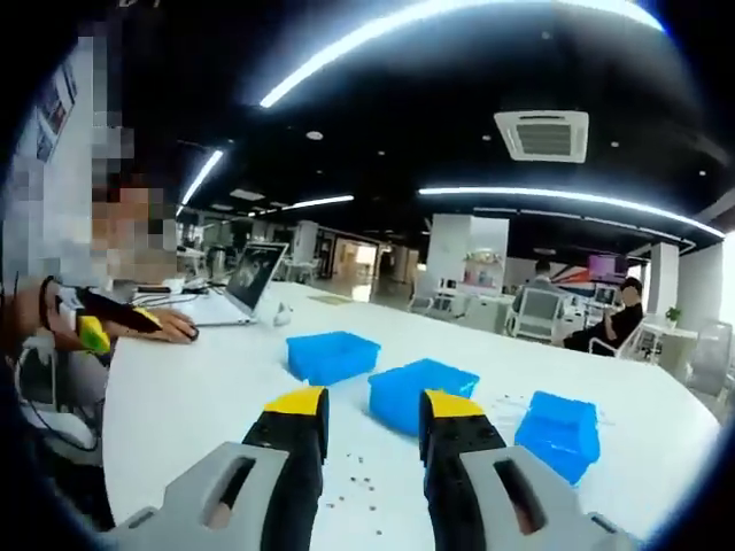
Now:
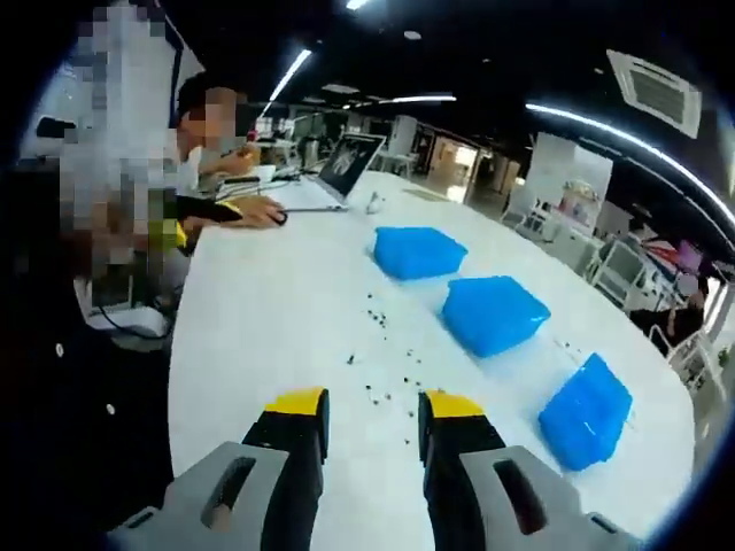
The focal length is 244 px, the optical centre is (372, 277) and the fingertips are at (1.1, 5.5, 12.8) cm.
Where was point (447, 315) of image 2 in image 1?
[375, 410]
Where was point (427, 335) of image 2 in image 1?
[361, 433]
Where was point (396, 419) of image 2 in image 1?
[355, 513]
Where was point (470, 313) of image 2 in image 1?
[398, 402]
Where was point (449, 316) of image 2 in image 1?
[377, 410]
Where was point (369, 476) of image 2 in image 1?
out of view
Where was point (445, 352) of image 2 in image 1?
[384, 445]
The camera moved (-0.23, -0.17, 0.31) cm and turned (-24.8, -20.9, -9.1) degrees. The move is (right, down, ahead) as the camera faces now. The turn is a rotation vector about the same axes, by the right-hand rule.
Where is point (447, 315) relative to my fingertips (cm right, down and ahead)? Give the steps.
Same point in image 1: (375, 410)
Lens distortion: too large to triangulate
Depth by eye ≈ 35.1 cm
Right of the camera ≈ 11.3 cm
Down from the camera ≈ 5.7 cm
From the fingertips = (right, down, depth) - fingertips = (11.3, 5.7, 35.1) - (1.1, 5.5, 12.8) = (10.2, 0.2, 22.3) cm
Would closing now pinch that exact spot? no
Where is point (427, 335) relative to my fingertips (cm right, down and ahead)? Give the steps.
Same point in image 1: (361, 433)
Lens distortion: too large to triangulate
Depth by eye ≈ 31.6 cm
Right of the camera ≈ 7.5 cm
Down from the camera ≈ 7.9 cm
From the fingertips = (right, down, depth) - fingertips = (7.5, 7.9, 31.6) - (1.1, 5.5, 12.8) = (6.4, 2.4, 18.8) cm
Would closing now pinch that exact spot? no
